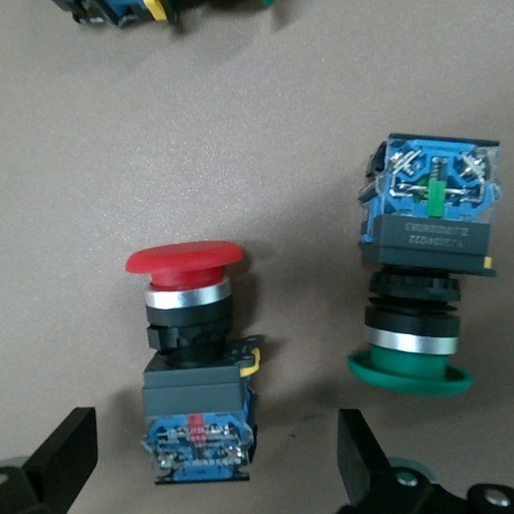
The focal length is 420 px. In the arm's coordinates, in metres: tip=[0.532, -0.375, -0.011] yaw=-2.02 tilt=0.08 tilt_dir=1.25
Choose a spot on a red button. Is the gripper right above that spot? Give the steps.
Red button: pixel (182, 267)
Spot straight below the gripper: (218, 418)
Offset right in the image ≈ -0.005 m
Offset up in the image ≈ 0.064 m
Image right, in the arm's axes = (cos(yaw), sin(yaw)) = (cos(-2.02), sin(-2.02)) = (-0.434, -0.901)
Image up, in the arm's axes = (-sin(yaw), cos(yaw)) = (0.901, -0.434)
Move = offset right * image right + offset up * image up = -0.005 * (-0.434, -0.901) + 0.064 * (0.901, -0.434) = (0.060, -0.023) m
New position = tip + move = (0.532, -0.375) + (0.060, -0.023) = (0.592, -0.398) m
Length of the move = sqrt(0.060^2 + (-0.023)^2) = 0.064 m
Lined up (within 0.02 m)? 0.064 >= 0.02, so no
